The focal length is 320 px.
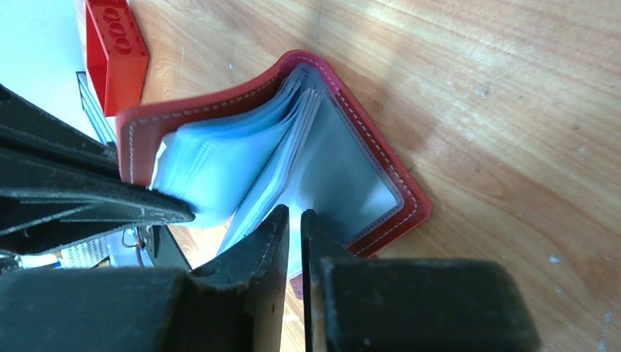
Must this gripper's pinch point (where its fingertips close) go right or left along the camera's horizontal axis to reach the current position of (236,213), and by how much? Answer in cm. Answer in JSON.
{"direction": "left", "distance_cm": 2.9}

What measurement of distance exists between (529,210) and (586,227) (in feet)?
0.04

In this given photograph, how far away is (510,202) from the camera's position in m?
0.09

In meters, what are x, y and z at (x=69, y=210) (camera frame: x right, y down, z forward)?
(-0.097, 0.015, 0.126)

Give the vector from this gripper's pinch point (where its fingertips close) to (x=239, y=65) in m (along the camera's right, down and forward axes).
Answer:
(-0.033, -0.079, 0.028)

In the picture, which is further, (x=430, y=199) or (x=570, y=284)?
(x=430, y=199)

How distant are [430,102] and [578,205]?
0.05 meters

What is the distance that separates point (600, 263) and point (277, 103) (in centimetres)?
10.9

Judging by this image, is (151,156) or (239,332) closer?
(239,332)

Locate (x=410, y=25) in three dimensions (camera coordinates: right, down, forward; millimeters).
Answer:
(33, -47, 99)

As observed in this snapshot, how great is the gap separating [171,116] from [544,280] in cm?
12.7

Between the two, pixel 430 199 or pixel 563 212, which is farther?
pixel 430 199

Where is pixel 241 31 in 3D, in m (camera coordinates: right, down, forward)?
(-0.035, -0.076, 0.168)

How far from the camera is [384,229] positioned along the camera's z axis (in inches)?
4.67

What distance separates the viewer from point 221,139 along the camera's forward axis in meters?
0.11

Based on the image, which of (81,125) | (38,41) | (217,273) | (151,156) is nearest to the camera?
(217,273)

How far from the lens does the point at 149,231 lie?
1.333 ft

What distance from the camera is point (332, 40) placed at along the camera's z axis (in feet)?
0.41

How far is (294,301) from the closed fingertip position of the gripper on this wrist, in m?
0.07

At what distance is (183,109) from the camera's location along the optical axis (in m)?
0.11

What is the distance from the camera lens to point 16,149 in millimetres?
110

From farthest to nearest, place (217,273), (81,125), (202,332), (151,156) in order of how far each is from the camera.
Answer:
(81,125) > (151,156) > (217,273) > (202,332)

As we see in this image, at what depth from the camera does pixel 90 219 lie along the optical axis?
0.14 m

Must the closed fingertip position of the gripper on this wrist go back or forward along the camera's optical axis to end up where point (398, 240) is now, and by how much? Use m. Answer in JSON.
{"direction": "back", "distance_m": 0.027}

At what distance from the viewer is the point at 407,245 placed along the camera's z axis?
12.0cm

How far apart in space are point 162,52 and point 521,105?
259 millimetres

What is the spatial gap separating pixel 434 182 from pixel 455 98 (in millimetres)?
28
